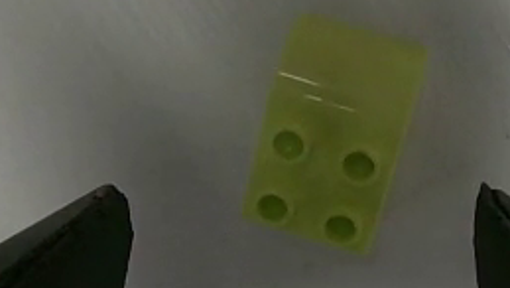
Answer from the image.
Is the yellow-green lego at 347,79 slimmer than 7.6 cm? Yes
Which lateral direction should the yellow-green lego at 347,79 be displaced in so that it is horizontally centred in the frame, the camera remaining stationary? left
